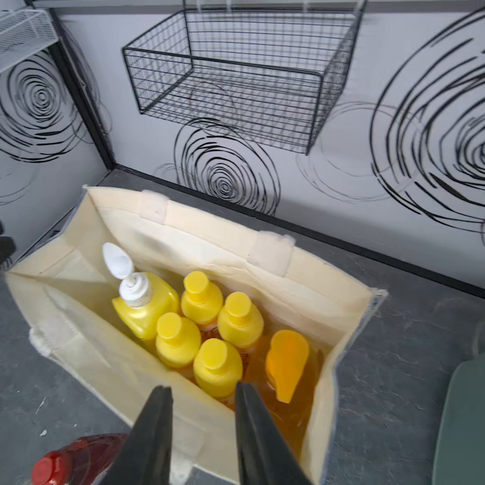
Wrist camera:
**What move in the plane normal to the approach direction makes the tool tip face the red cap at (53, 467) head-on? Roughly is fine.**
left 0.14 m, then down 0.21 m

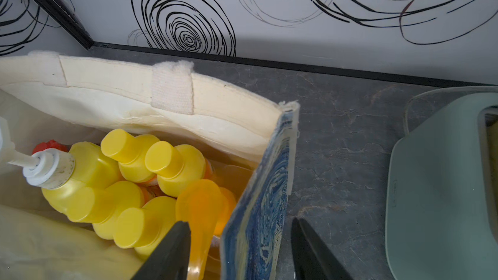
**What move in the plane normal to the approach direction makes the tool tip face the pale green appliance at (447, 255) head-on? Roughly is fine.**
right 0.20 m, then down 0.11 m

